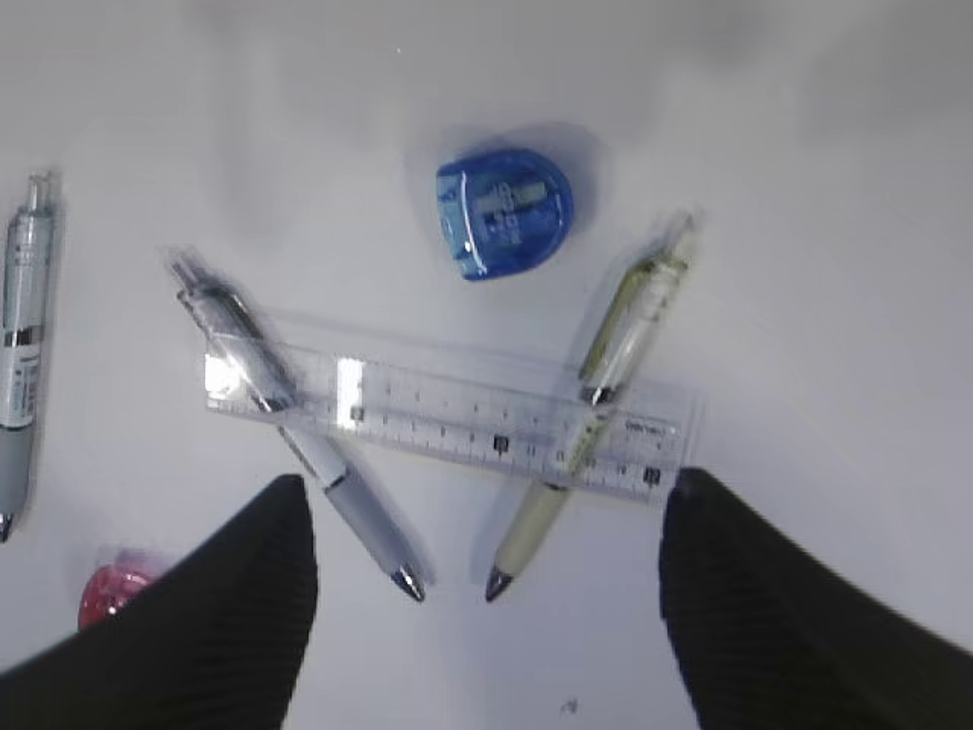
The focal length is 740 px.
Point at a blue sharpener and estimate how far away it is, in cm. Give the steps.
Pixel: (505, 201)
Endpoints: (443, 227), (570, 196)
Apparent size = √((570 - 443)² + (227 - 196)²) = 131 px
Actual size ≈ 4.0 cm
Distance = focal length · actual size / apparent size = 740 · 4.0 / 131 = 22.6 cm
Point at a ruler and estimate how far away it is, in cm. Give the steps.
Pixel: (491, 426)
Endpoints: (206, 379), (686, 447)
Apparent size = √((686 - 206)² + (447 - 379)²) = 485 px
Actual size ≈ 17.1 cm
Distance = focal length · actual size / apparent size = 740 · 17.1 / 485 = 26.1 cm
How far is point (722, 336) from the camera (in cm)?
23.8
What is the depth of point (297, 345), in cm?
26.5
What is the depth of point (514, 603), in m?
0.280
